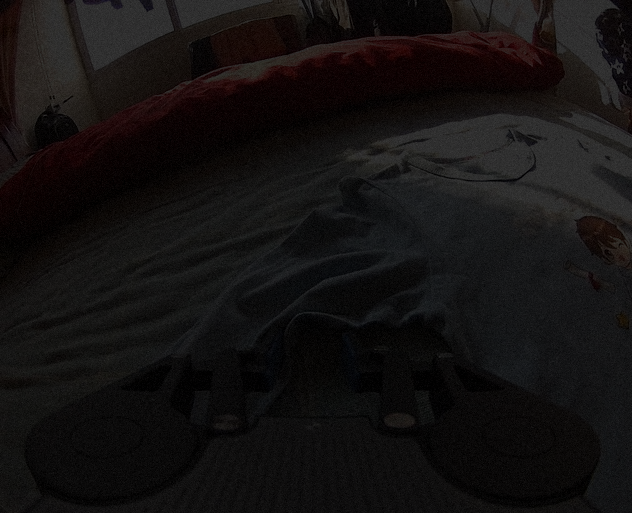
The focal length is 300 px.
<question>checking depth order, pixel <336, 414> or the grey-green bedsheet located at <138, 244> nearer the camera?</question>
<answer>pixel <336, 414></answer>
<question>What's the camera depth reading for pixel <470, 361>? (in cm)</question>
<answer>12.6</answer>
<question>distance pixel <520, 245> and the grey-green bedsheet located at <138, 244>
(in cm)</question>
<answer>39.4</answer>
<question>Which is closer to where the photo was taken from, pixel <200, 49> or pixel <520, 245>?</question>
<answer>pixel <520, 245></answer>
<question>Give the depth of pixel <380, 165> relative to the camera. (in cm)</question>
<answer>32.2</answer>
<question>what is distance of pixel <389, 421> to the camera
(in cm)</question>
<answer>6.2</answer>
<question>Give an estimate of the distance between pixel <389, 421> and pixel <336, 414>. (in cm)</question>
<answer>7.8</answer>
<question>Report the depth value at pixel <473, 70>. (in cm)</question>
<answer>50.2</answer>
